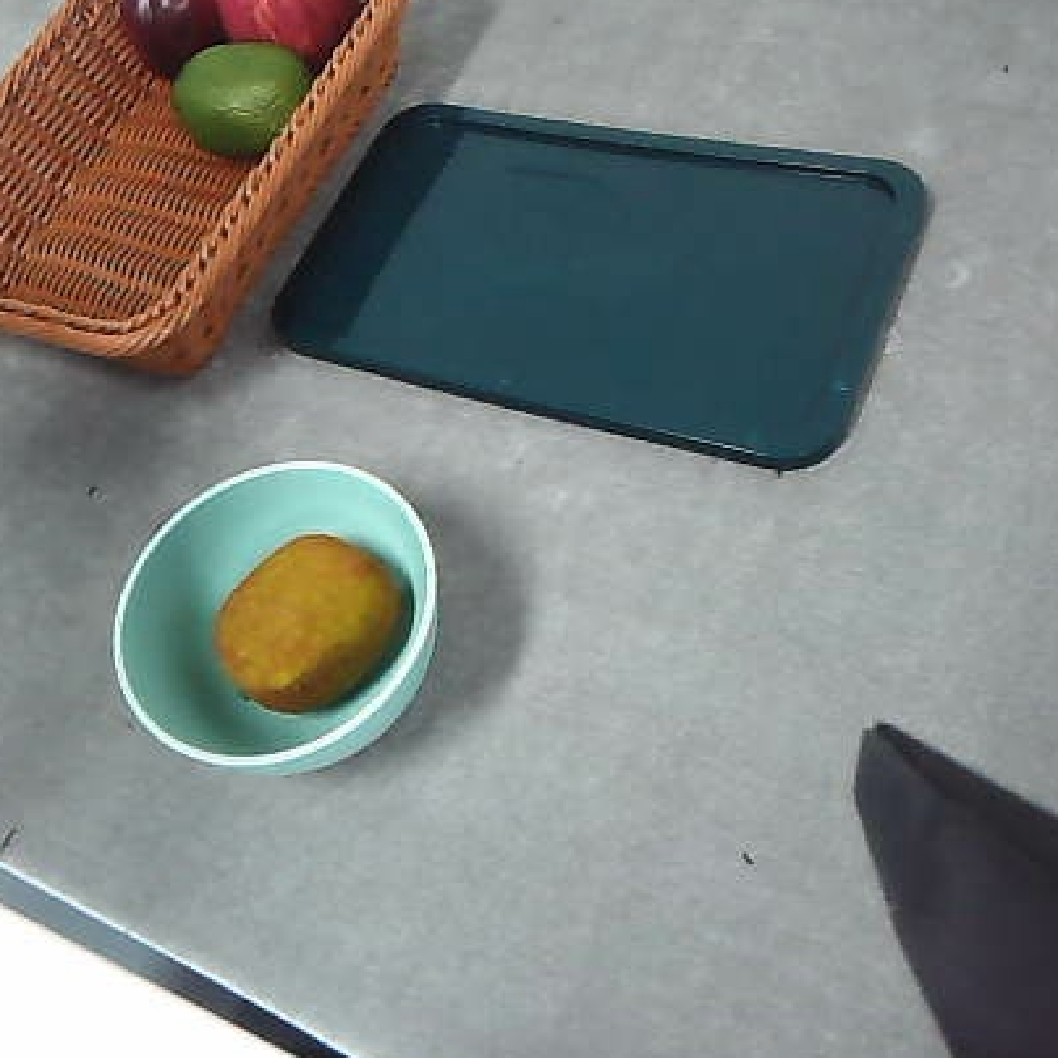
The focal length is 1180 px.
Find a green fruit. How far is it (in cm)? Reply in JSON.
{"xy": [244, 92], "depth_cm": 57.7}
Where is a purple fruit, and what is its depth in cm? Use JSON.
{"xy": [168, 1], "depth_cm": 61.6}
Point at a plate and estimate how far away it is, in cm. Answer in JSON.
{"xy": [606, 273], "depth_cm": 52.9}
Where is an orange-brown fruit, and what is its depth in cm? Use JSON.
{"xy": [310, 624], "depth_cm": 42.2}
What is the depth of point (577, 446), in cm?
48.9
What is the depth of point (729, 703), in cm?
41.5
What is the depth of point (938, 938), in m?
0.11
